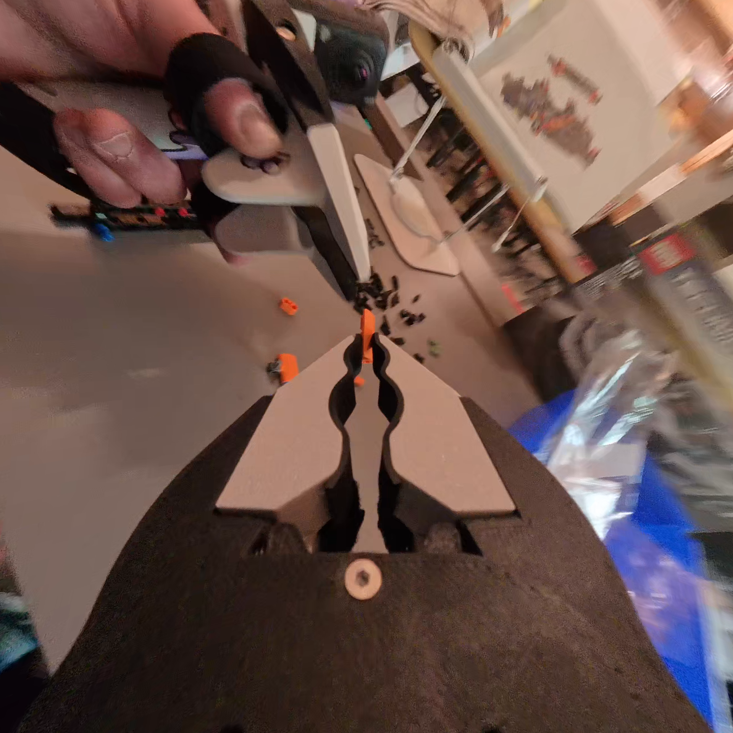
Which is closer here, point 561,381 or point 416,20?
point 416,20

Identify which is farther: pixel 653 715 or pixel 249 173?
pixel 249 173

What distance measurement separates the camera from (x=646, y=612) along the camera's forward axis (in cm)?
27.5

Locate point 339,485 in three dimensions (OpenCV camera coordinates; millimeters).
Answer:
(-6, 27, 71)

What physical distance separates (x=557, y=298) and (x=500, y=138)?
0.260 metres

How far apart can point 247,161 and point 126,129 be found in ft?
0.150

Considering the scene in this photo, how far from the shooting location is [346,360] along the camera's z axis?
0.113 meters

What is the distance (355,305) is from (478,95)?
0.296m

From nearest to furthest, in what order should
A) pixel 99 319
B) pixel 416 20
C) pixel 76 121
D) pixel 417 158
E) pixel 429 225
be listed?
pixel 76 121, pixel 99 319, pixel 416 20, pixel 429 225, pixel 417 158

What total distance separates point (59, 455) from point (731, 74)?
7.694m

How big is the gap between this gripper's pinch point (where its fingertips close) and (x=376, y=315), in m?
0.204

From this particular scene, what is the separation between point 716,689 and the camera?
220mm

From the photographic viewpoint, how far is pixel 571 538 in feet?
0.193

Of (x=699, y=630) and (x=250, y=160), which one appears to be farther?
(x=699, y=630)

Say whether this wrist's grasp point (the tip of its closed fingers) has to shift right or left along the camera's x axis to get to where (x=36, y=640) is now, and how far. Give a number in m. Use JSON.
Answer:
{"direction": "left", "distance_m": 0.133}

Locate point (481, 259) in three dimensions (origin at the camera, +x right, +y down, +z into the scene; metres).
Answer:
(0.252, -0.234, 0.674)

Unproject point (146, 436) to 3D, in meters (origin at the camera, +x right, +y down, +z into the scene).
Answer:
(-0.123, 0.039, 0.172)

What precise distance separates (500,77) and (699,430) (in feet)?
1.693

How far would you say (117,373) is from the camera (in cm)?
17.6

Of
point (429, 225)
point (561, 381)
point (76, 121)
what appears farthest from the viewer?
point (429, 225)

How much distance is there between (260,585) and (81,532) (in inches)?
6.01

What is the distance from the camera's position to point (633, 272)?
0.435m

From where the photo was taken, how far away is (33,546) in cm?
13.1

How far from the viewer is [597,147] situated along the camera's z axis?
1.306ft

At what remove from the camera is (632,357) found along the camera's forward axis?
259 millimetres

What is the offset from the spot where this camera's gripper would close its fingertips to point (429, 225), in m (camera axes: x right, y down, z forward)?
(0.112, -0.238, 0.401)

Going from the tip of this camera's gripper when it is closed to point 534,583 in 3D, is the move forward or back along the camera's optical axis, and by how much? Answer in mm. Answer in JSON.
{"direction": "back", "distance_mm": 103}
